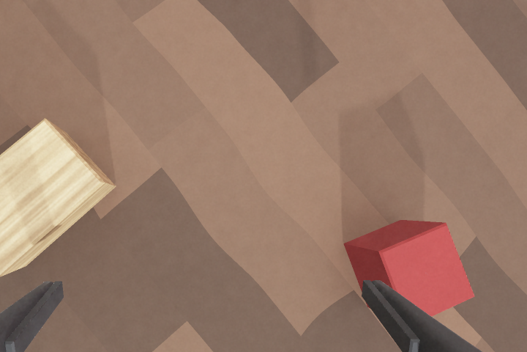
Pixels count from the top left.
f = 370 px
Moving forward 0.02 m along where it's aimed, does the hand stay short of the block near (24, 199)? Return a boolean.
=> False
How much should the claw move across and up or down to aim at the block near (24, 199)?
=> Left: 0.064 m, then up: 0.028 m
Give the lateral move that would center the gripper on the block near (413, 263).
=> Right: 0.075 m
